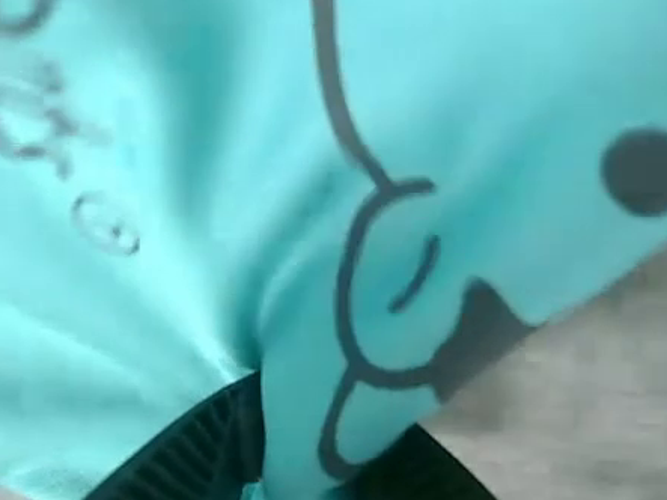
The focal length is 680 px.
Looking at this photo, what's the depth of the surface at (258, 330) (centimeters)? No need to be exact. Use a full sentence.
The camera sees the surface at (258, 330) at a depth of 12 centimeters.
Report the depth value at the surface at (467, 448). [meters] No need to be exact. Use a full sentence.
The camera is separated from the surface at (467, 448) by 0.15 meters.
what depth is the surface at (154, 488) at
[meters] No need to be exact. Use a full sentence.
The camera is separated from the surface at (154, 488) by 0.10 meters.
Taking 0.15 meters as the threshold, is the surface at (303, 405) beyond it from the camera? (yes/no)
no
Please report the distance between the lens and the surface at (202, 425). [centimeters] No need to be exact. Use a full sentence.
The surface at (202, 425) has a depth from the camera of 11 centimeters.
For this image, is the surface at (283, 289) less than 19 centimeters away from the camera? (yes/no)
yes
